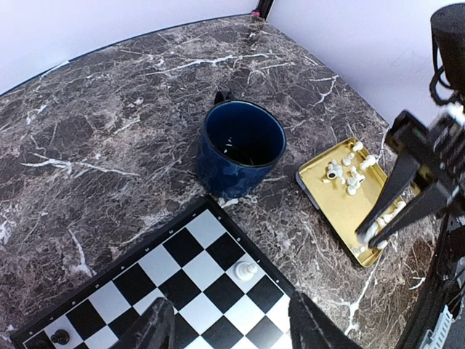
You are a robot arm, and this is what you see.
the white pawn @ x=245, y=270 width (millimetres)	22
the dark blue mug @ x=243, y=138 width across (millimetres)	77
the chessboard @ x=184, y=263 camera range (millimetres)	239
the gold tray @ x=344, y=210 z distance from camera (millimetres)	337
